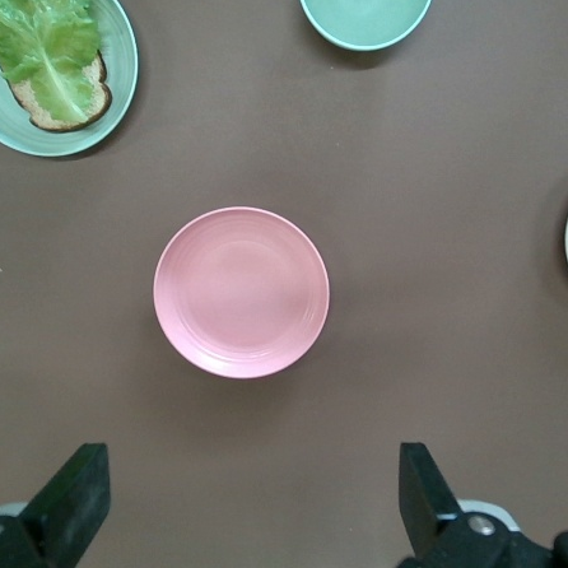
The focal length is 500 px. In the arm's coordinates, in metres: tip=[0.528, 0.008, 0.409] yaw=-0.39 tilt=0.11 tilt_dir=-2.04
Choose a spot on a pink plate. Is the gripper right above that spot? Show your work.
Pink plate: pixel (241, 278)
Spot straight below the gripper: (280, 252)
Gap right in the image ~ -0.046 m
Gap up in the image ~ -0.030 m
Image right, in the arm's axes = (cos(yaw), sin(yaw)) = (cos(-0.39), sin(-0.39)) = (0.925, -0.380)
Image up, in the arm's axes = (-sin(yaw), cos(yaw)) = (0.380, 0.925)
Move = gap right * image right + gap up * image up = -0.046 * (0.925, -0.380) + (-0.030) * (0.380, 0.925) = (-0.054, -0.010) m
New position = tip + move = (0.528, 0.008) + (-0.054, -0.010) = (0.474, -0.002) m
Length of the move = sqrt((-0.054)**2 + (-0.010)**2) = 0.055 m
Lined up (within 0.02 m)? 0.055 >= 0.02, so no
